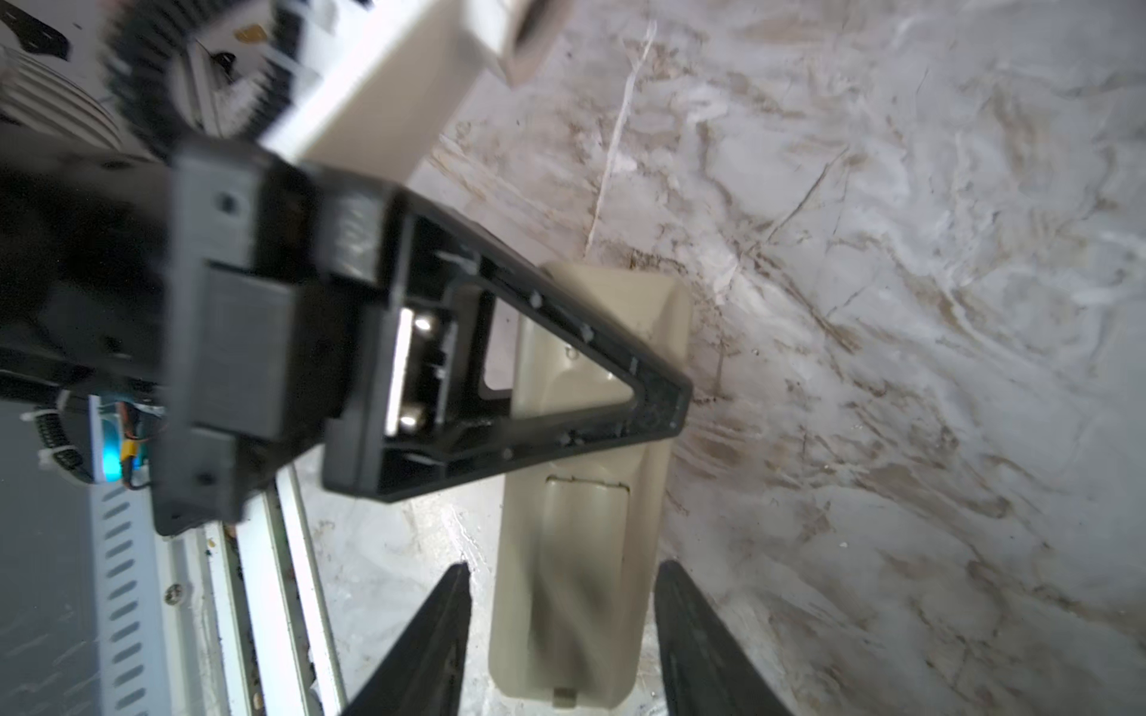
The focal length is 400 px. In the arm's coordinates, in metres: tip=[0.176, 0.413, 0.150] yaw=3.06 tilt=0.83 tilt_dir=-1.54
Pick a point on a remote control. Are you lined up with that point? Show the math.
Remote control: at (578, 540)
Going straight down, the gripper lands at: (569, 570)
Offset right in the picture ≈ 0.002 m
Offset up in the picture ≈ 0.007 m
Picture right, in the arm's axes = (cos(yaw), sin(yaw)) = (cos(3.06), sin(3.06)) = (-0.997, 0.082)
Picture up, in the arm's axes = (-sin(yaw), cos(yaw)) = (-0.082, -0.997)
Move = offset right * picture right + offset up * picture up = 0.002 * (-0.997, 0.082) + 0.007 * (-0.082, -0.997) = (-0.003, -0.007) m
Target = tip + move = (0.176, 0.413) + (-0.003, -0.007) = (0.173, 0.406) m
Length of the move = sqrt((-0.003)^2 + (-0.007)^2) = 0.008 m
Lined up (within 0.02 m)? 0.008 < 0.02, so yes
